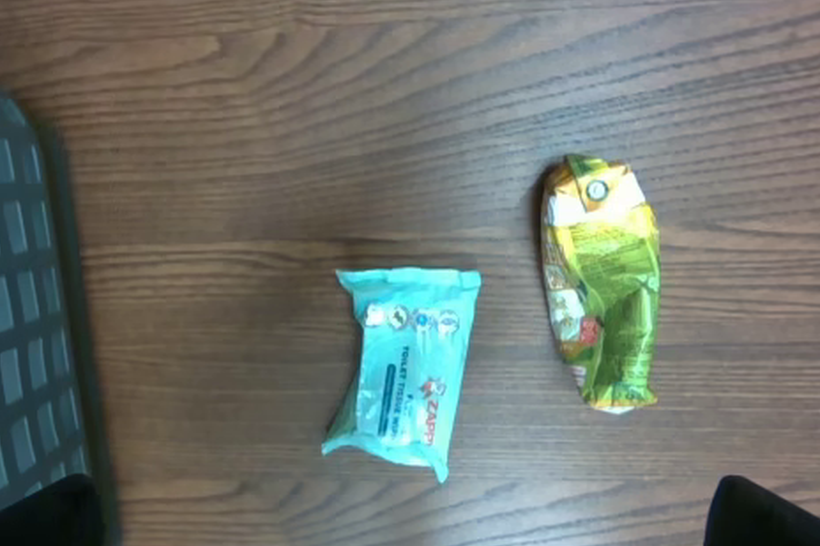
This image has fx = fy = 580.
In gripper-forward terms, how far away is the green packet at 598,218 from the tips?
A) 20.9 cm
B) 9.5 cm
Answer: A
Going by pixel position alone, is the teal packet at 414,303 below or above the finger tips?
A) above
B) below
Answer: A
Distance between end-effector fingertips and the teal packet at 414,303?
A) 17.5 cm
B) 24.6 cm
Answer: B
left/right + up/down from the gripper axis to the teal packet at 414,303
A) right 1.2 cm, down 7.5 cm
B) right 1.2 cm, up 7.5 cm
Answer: A
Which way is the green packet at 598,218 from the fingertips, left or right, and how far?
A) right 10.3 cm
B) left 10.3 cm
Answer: A
